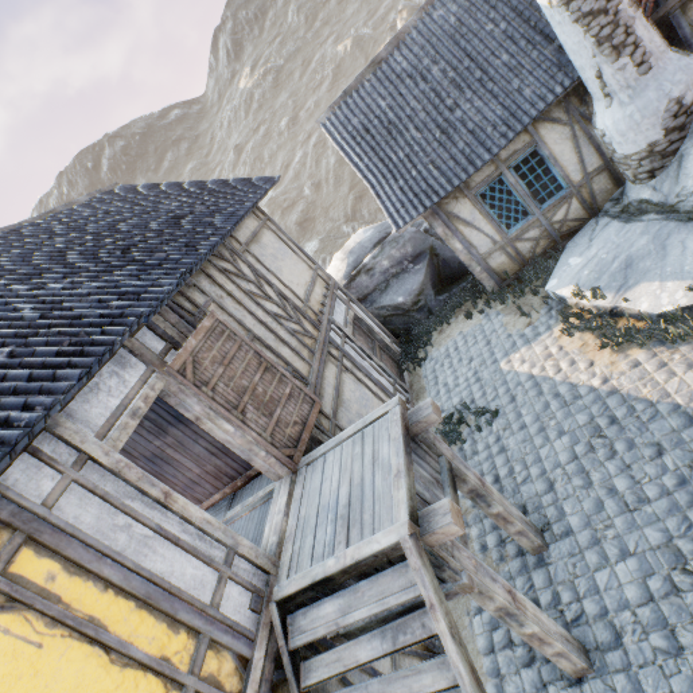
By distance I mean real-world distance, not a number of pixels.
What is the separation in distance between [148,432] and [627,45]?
10.1 m

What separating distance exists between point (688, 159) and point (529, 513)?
6629 mm

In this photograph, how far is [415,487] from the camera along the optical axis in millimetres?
4328

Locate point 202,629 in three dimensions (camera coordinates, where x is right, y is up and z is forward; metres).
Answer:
(-1.28, -2.47, 3.93)

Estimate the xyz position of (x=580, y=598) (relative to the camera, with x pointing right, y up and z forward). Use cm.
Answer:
(279, -298, 550)

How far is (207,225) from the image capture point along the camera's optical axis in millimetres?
7542

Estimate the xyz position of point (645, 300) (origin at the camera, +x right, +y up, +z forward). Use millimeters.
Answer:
(4941, 787, 7308)

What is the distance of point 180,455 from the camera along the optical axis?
6.88m

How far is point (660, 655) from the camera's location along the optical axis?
4678 millimetres

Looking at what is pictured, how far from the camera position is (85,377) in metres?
3.74

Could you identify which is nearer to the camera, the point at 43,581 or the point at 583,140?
the point at 43,581

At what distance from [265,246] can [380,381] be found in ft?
13.1

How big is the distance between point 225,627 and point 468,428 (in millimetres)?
5869

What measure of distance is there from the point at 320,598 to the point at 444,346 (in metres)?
7.74

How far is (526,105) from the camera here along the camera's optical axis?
27.9 ft

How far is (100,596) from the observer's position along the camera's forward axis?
349 centimetres

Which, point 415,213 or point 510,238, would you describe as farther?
point 510,238

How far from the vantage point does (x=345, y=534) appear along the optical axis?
4413 millimetres

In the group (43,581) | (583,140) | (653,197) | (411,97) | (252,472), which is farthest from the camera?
(411,97)

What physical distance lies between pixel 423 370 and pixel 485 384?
7.38 feet

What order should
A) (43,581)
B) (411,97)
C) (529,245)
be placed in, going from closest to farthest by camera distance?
(43,581), (411,97), (529,245)

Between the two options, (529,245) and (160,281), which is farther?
(529,245)

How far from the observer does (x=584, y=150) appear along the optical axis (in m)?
9.15
